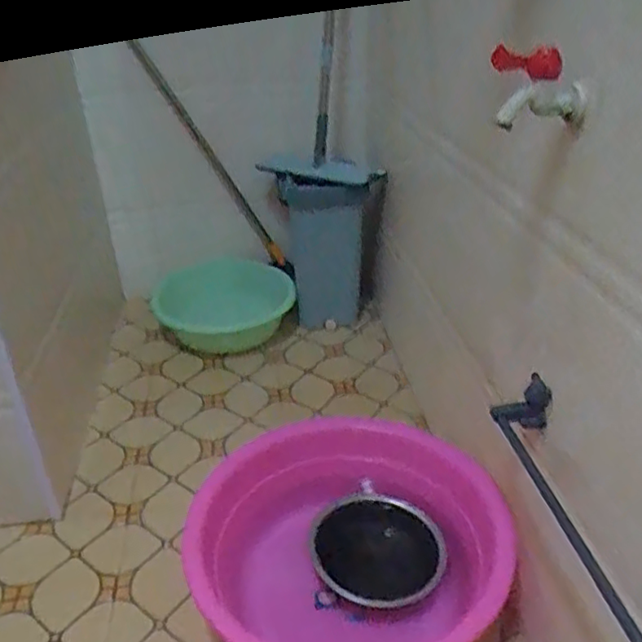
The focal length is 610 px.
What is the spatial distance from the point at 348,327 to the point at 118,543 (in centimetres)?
73.7

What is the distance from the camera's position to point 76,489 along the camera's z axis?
1.11 metres

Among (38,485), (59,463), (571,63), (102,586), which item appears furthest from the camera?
(59,463)

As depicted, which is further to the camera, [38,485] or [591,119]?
[38,485]

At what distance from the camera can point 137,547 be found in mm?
1041

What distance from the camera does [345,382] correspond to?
1.33 metres

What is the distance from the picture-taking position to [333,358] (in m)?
1.41

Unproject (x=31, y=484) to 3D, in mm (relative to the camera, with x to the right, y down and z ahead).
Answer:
(-510, 288, 1078)

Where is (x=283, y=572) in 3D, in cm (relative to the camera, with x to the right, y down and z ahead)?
(-5.7, 37.9, 92.2)

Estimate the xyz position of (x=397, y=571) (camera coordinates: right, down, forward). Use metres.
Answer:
(0.116, 0.381, 0.930)

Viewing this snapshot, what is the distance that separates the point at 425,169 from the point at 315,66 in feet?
1.14

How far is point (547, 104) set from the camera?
0.61 metres

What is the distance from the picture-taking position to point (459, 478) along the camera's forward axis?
99.2 cm

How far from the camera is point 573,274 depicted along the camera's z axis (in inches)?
25.70

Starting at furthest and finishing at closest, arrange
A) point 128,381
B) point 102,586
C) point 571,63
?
point 128,381 > point 102,586 > point 571,63

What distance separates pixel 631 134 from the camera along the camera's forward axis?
552 millimetres

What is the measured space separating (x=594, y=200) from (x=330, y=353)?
34.88 inches

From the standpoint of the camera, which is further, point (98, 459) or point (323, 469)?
point (98, 459)

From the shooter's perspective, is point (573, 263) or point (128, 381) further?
point (128, 381)

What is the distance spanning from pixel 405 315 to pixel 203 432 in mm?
563

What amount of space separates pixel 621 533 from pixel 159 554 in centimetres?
72.9

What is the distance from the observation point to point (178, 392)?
1.35m

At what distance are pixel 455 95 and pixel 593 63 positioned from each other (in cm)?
56.9
